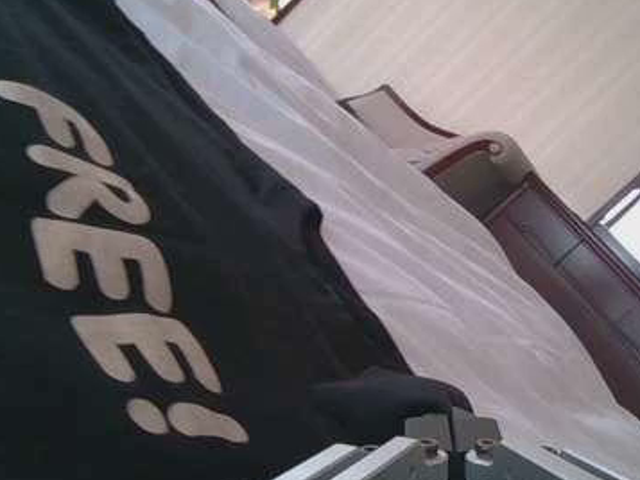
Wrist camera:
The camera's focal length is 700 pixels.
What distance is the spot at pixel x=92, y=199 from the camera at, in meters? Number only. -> 0.29
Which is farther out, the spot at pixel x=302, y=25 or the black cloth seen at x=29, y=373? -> spot at pixel x=302, y=25
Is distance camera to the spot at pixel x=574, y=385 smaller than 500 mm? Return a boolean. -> False
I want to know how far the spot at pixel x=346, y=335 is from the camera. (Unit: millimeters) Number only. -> 376
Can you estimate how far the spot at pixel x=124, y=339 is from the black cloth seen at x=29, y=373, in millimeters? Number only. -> 47
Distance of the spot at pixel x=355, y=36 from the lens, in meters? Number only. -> 4.31
